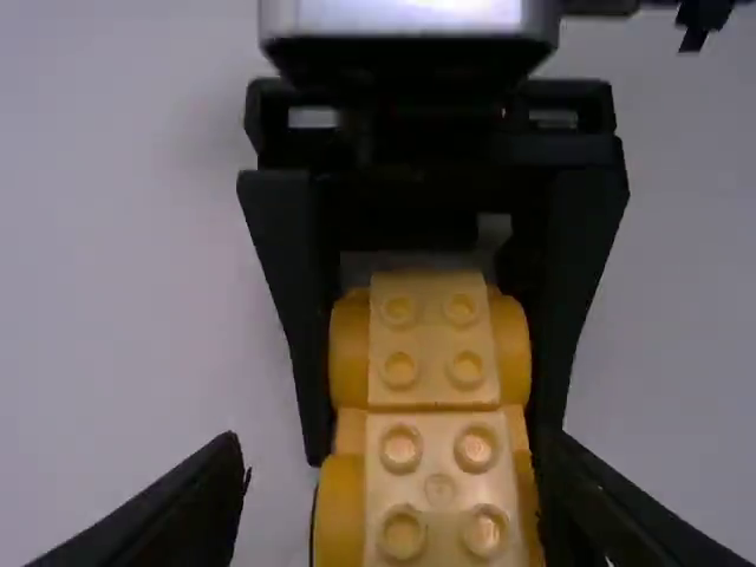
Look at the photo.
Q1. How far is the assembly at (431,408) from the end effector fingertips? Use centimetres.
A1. 1.6 cm.

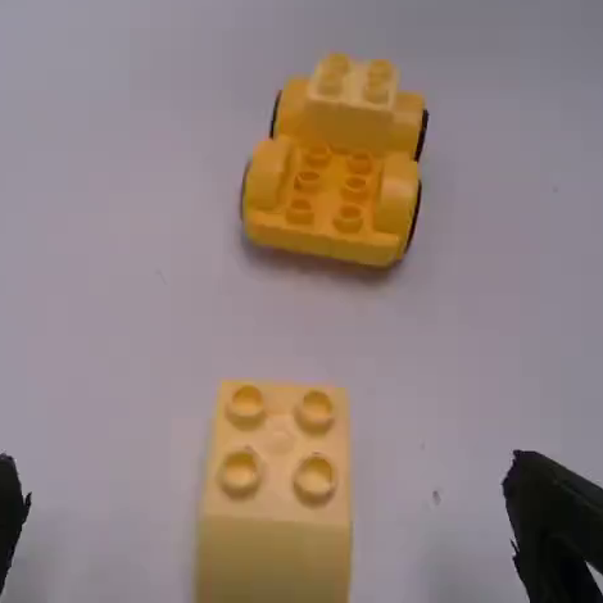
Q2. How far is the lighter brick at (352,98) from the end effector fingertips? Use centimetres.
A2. 13.8 cm.

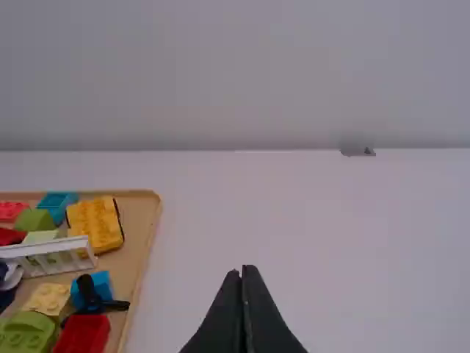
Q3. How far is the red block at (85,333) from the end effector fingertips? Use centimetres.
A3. 21.5 cm.

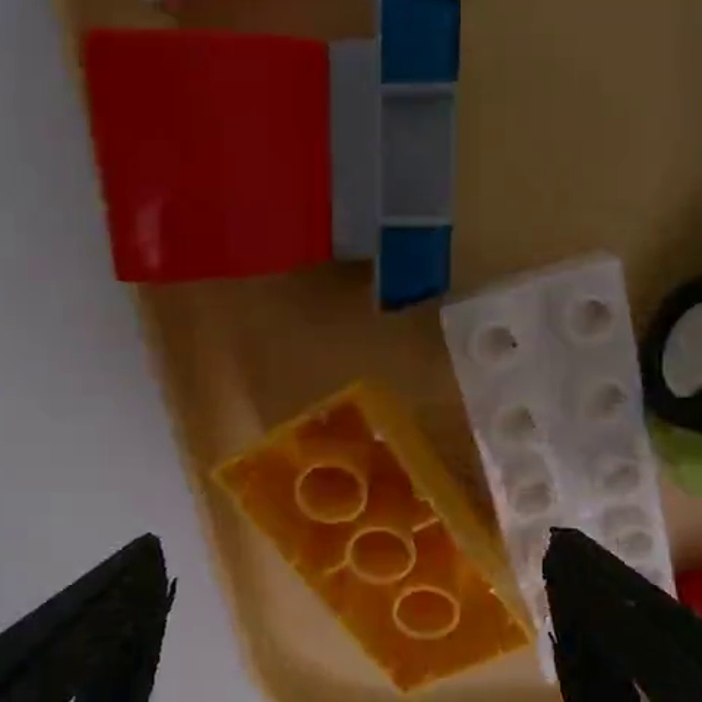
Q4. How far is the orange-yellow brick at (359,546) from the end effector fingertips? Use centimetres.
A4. 1.7 cm.

